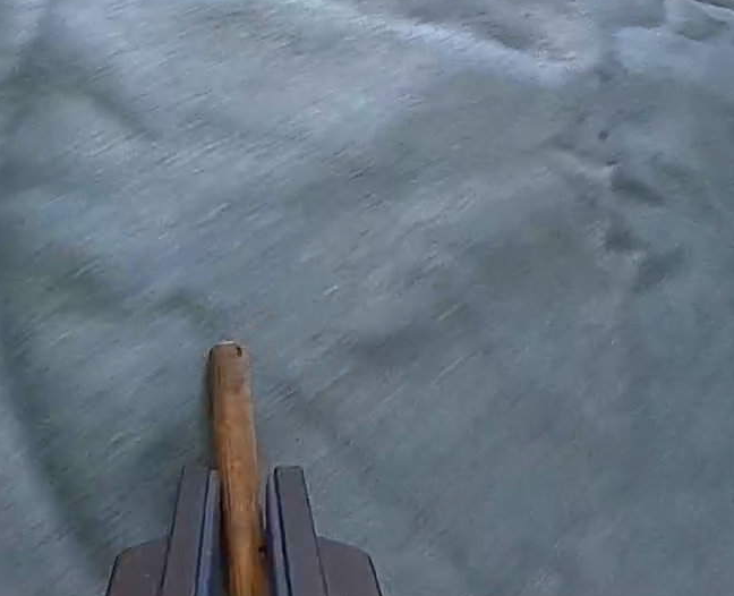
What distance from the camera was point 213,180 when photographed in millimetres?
154

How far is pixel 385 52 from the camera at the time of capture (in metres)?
0.19

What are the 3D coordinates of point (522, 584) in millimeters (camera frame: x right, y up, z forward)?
(35, -59, 136)

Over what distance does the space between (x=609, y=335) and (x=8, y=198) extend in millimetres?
147

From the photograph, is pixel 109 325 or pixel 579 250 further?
pixel 579 250

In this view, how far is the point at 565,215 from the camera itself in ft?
0.60

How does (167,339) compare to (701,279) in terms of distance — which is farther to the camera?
(701,279)

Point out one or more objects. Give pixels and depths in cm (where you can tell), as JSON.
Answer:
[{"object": "wrinkled teal cloth", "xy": [137, 95], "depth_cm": 15.9}, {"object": "brown wooden chopstick", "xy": [250, 571]}]

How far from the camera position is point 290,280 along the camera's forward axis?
149 mm

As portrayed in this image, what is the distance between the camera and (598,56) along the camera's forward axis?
8.68 inches

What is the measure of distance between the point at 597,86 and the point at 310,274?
0.12m

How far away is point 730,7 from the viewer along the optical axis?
277mm

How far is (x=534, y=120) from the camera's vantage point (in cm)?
19.5

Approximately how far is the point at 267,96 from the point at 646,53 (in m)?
0.15

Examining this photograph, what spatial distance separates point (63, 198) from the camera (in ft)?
0.46

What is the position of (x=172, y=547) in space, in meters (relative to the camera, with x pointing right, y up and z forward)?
(-0.027, -0.036, 0.092)

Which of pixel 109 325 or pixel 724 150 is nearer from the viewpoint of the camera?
pixel 109 325

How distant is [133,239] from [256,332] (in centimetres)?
3.3
